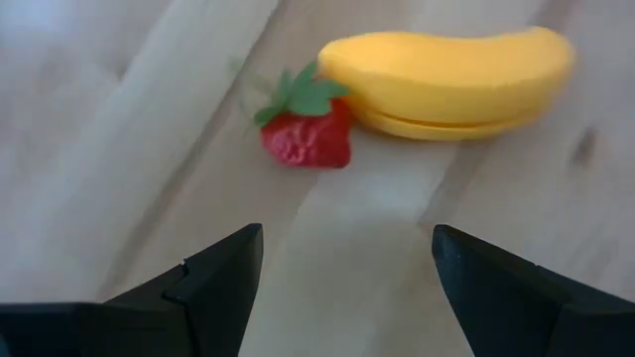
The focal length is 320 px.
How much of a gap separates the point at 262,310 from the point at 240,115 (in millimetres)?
78

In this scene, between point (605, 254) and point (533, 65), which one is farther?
point (605, 254)

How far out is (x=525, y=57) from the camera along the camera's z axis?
0.11 m

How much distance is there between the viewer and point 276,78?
0.429ft

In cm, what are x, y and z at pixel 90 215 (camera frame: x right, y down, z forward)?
(-9.0, 1.3, 12.4)

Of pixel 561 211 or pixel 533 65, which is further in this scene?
pixel 561 211

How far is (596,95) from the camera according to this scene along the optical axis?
13.9cm

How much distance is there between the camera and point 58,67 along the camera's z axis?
125 millimetres

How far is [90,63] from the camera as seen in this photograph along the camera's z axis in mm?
126

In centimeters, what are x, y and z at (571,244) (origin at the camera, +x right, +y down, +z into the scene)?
(10.8, 2.7, 13.6)

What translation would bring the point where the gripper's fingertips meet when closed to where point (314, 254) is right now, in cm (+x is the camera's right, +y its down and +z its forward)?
(-1.3, 1.0, 2.0)

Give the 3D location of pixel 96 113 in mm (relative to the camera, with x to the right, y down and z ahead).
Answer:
(-88, -27, 126)

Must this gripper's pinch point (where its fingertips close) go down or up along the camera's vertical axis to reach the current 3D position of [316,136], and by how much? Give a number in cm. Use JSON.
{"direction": "up", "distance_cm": 3.4}

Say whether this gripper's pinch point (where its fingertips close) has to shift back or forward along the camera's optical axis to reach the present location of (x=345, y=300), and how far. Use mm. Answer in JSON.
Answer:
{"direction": "forward", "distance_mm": 20}

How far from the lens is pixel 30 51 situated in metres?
0.12

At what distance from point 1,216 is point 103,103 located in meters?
0.06

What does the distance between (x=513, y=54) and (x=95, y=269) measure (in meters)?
0.17

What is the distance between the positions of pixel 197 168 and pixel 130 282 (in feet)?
0.17

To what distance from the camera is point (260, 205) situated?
0.13 m

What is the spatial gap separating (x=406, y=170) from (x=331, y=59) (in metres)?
0.05

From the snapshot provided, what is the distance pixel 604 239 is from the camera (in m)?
0.14

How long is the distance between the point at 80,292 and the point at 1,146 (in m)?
0.06

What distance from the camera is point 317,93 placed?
3.97 inches

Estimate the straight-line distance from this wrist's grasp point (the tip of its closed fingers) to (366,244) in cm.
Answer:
2.4
